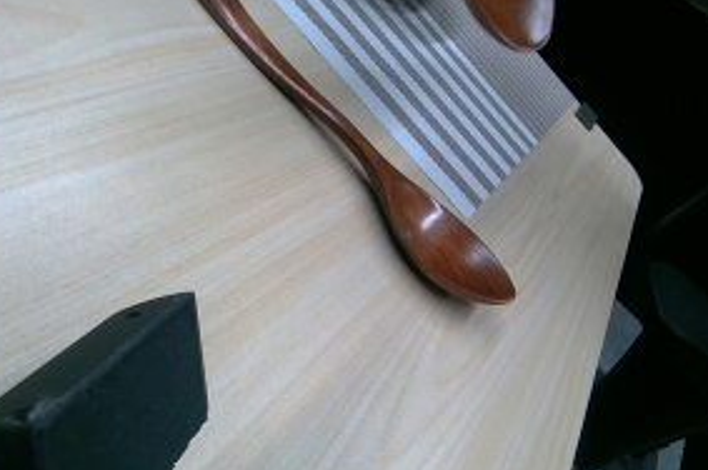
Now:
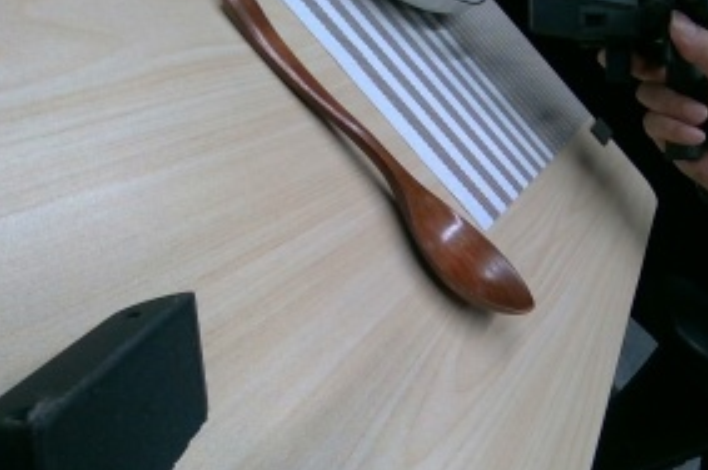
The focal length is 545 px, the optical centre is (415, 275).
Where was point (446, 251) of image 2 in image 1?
[426, 240]
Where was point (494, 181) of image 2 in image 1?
[476, 167]
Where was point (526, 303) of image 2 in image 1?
[508, 293]
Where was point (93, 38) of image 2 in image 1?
[49, 19]
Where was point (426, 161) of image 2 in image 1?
[406, 147]
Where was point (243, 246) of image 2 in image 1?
[212, 238]
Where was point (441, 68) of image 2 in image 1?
[421, 51]
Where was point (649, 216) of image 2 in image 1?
[634, 201]
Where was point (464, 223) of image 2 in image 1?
[444, 211]
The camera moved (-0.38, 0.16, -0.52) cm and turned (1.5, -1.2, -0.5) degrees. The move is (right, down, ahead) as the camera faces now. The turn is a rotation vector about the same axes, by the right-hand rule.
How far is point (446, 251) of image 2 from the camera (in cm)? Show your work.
Match in image 1: (426, 240)
Lens distortion: small
With the camera's turn undone = (426, 240) rotated by (-1.5, 1.2, 0.5) degrees = (438, 254)
Disparity in x = 438 - 446 = -8 px, too small to triangulate
Depth ≈ 21.8 cm
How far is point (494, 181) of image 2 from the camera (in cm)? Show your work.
Match in image 1: (476, 167)
Lens distortion: small
With the camera's turn undone = (476, 167) rotated by (-1.5, 1.2, 0.5) degrees = (488, 182)
Disparity in x = 488 - 494 = -6 px, too small to triangulate
Depth ≈ 30.5 cm
